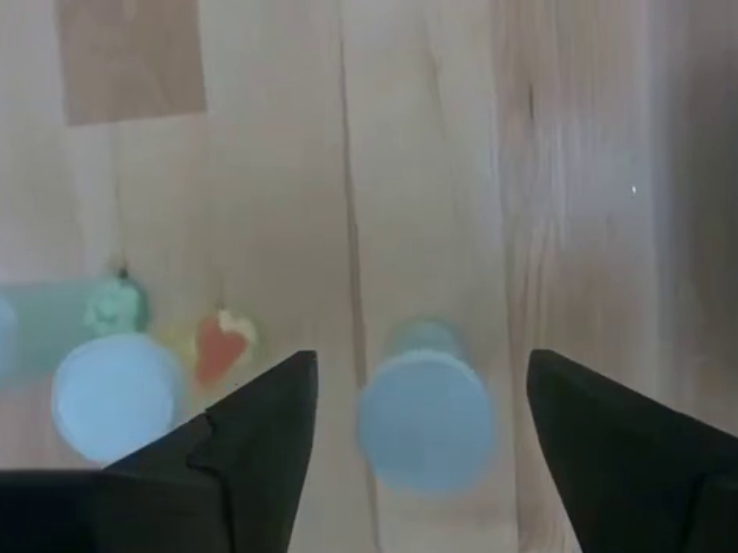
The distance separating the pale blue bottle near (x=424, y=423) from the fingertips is 1.5 cm.
